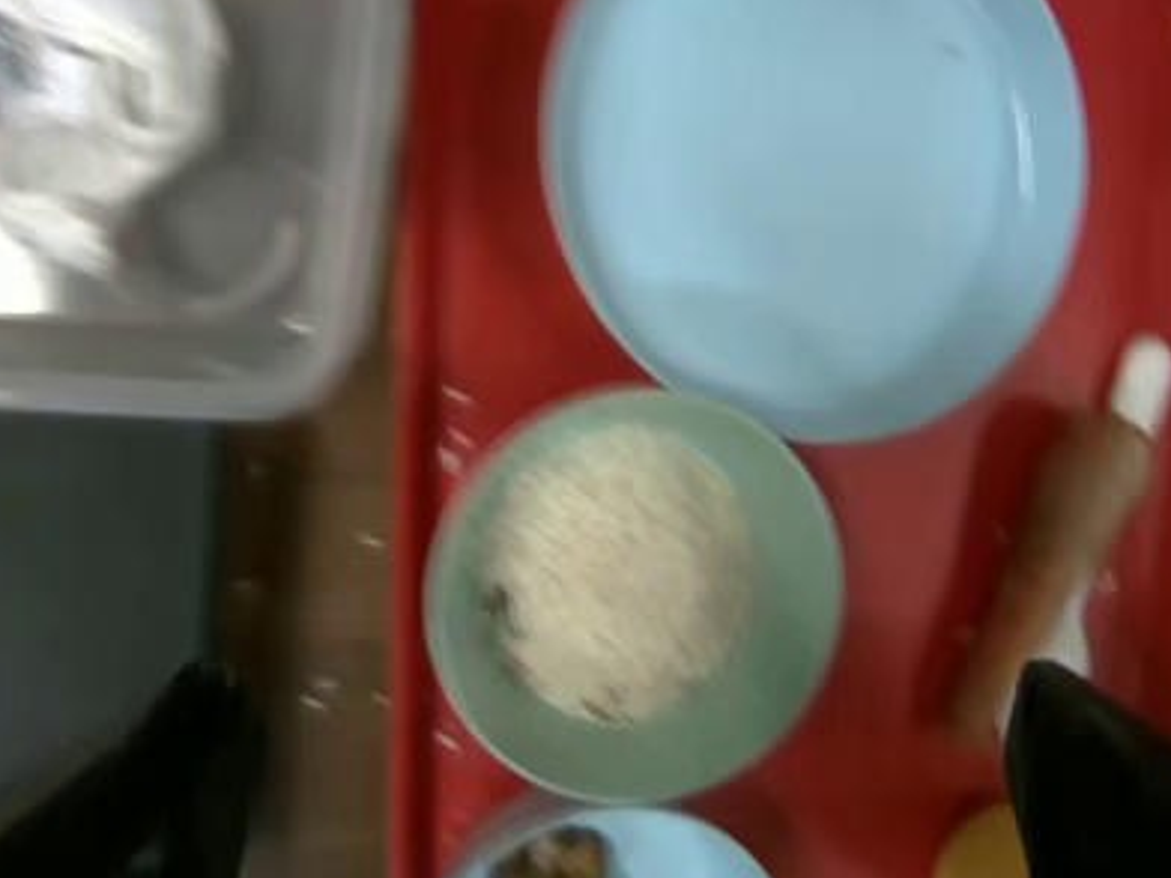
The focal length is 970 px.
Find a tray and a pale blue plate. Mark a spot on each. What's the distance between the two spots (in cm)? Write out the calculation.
Tray: at (843, 807), depth ≈ 34.7 cm
Pale blue plate: at (817, 111), depth ≈ 32.4 cm
Difference across the image ≈ 24.4 cm
Depth difference = 34.7 - 32.4 = 2.3 cm
Straight-line distance = √(difference across the image² + depth difference²) = √(24.4² + 2.3²) = 24.5 cm
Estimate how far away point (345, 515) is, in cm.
30.1
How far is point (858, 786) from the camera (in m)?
0.348
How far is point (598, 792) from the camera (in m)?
0.274
